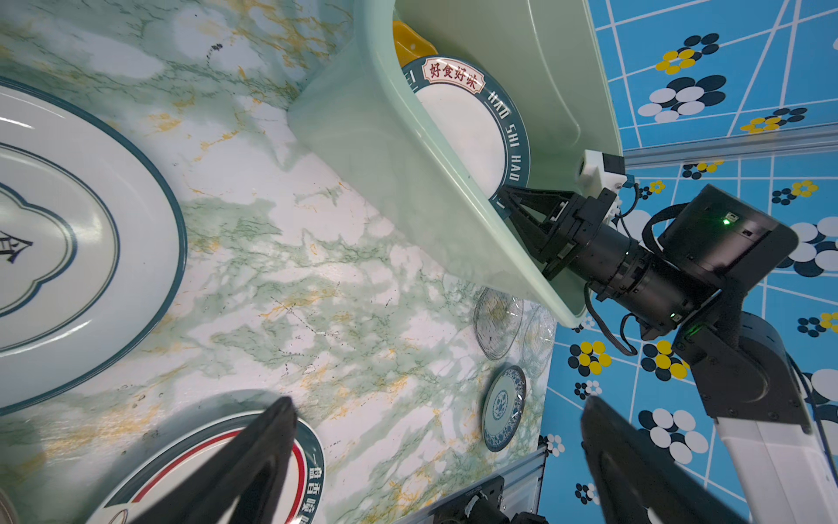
Quick one: fingertip distance to the emblem-centred white plate seen at column 91, row 221? Use cm.
The distance separating the emblem-centred white plate seen at column 91, row 221 from the fingertips is 26.3 cm.
